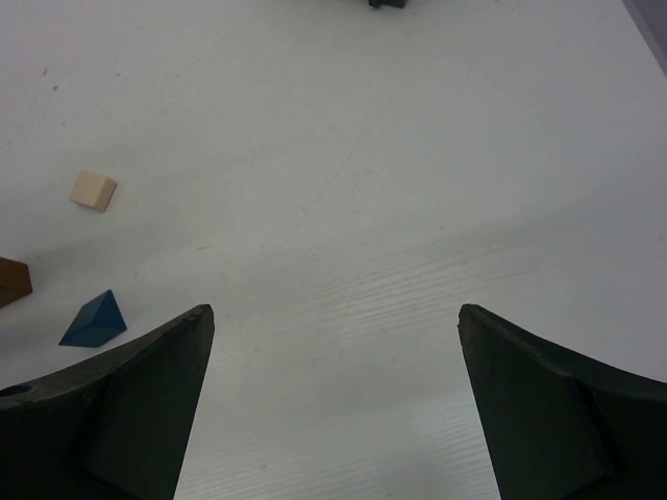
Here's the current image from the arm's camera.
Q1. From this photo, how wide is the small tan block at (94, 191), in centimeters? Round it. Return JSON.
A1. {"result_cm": 4}

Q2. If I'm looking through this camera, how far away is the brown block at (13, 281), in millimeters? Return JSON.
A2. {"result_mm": 335}

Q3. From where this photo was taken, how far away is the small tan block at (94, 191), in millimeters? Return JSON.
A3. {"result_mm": 353}

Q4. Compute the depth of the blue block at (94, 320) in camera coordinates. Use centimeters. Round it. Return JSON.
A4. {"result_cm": 30}

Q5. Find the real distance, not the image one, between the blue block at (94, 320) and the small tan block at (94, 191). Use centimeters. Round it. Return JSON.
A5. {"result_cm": 12}

